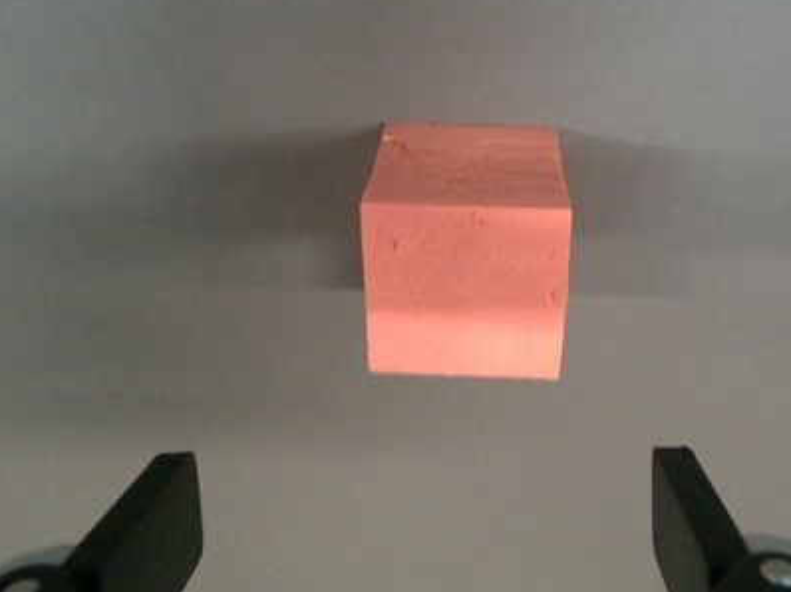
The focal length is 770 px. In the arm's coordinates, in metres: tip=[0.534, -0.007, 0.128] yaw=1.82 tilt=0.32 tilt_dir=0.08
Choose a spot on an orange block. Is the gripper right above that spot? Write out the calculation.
Orange block: at (466, 201)
Where the gripper would land: (451, 285)
Gap right in the picture ~ 0.004 m
Gap up in the picture ~ 0.025 m
Picture right, in the arm's axes = (cos(yaw), sin(yaw)) = (cos(1.82), sin(1.82)) = (-0.247, 0.969)
Picture up, in the arm's axes = (-sin(yaw), cos(yaw)) = (-0.969, -0.247)
Move = gap right * picture right + gap up * picture up = 0.004 * (-0.247, 0.969) + 0.025 * (-0.969, -0.247) = (-0.025, -0.002) m
Goal = tip + move = (0.534, -0.007) + (-0.025, -0.002) = (0.509, -0.009) m
Length of the move = sqrt((-0.025)**2 + (-0.002)**2) = 0.025 m
Lined up (within 0.02 m)? 0.025 >= 0.02, so no
